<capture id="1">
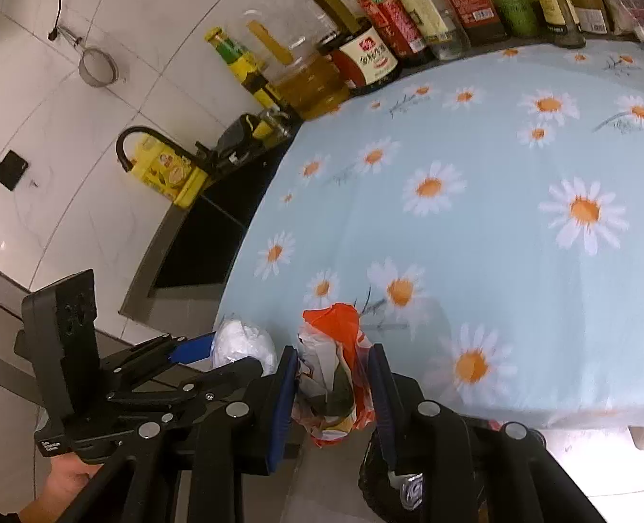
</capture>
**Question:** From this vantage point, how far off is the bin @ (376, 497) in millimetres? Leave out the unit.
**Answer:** 386

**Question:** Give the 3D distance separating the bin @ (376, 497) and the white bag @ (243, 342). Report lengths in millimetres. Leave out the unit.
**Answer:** 438

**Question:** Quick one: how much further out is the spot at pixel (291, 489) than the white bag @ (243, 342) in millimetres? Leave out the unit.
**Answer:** 820

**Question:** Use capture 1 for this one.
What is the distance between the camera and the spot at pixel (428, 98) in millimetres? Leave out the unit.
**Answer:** 308

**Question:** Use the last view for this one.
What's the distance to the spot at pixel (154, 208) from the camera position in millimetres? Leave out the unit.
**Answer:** 727

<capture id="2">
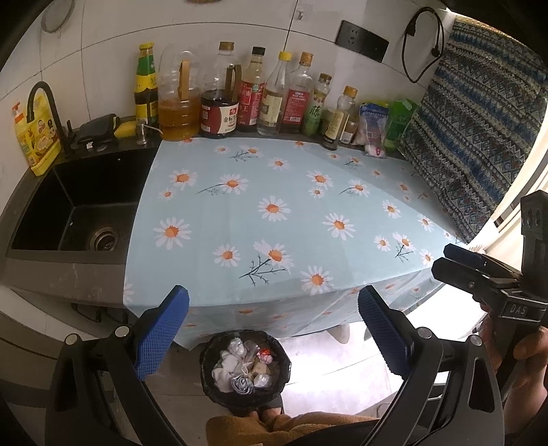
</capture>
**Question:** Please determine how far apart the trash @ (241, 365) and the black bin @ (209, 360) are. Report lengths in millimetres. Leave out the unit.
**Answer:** 105

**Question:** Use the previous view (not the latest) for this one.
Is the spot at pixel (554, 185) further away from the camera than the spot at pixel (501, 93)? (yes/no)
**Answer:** No.

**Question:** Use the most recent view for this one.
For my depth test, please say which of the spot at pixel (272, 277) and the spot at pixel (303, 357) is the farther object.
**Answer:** spot at pixel (303, 357)

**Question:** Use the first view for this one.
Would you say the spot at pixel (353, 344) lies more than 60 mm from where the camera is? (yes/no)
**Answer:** Yes.

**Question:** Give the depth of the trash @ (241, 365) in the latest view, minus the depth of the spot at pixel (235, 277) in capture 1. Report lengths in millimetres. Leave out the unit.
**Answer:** 173

